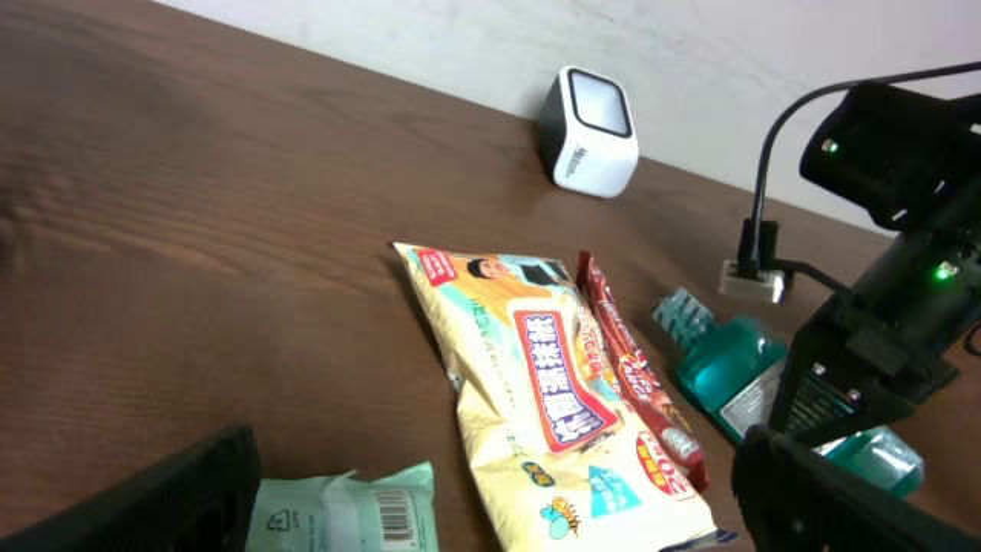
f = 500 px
If I want the fingers aimed exactly at the pale green packet seen at 318,514, how do I shift them without going forward, in centimetres? Return JSON. Use signs: + is left and up. -> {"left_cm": 6.7, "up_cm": -9.3}
How far must the jaws travel forward to reach the level of the mouthwash bottle, in centimetres? Return JSON. -> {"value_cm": 20.0}
Please say distance from gripper finger tip until the barcode. (in centimetres) Return JSON. -> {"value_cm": 13.0}
How far across, left or right, is the mouthwash bottle from the jaws, in centimetres? Return JSON. Use signs: + is left. -> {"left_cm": -15.8}
Give me the fingertip distance to the red packet seen at 646,393. (in centimetres) Return JSON. -> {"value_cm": 23.0}
Tell me whether the jaws would still fall short of the pale green packet seen at 318,514 once pushed 10cm along their axis. Return JSON. -> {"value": false}
